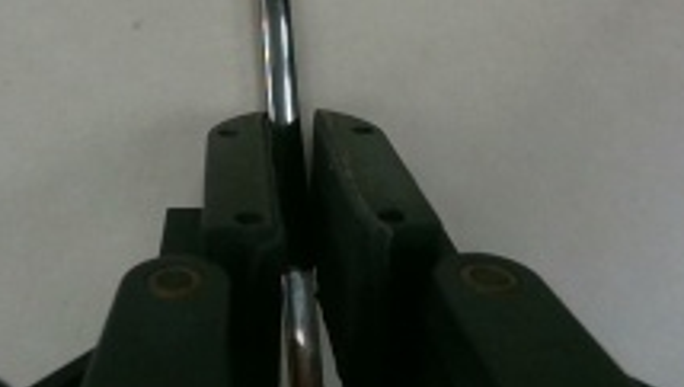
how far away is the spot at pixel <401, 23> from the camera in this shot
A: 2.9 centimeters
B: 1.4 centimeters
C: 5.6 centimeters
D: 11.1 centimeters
D
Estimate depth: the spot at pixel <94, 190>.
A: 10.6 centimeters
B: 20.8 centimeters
A
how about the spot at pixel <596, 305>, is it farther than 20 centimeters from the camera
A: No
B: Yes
A
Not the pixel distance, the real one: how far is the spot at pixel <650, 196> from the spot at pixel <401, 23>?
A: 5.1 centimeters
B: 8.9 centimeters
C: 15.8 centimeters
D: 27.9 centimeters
A
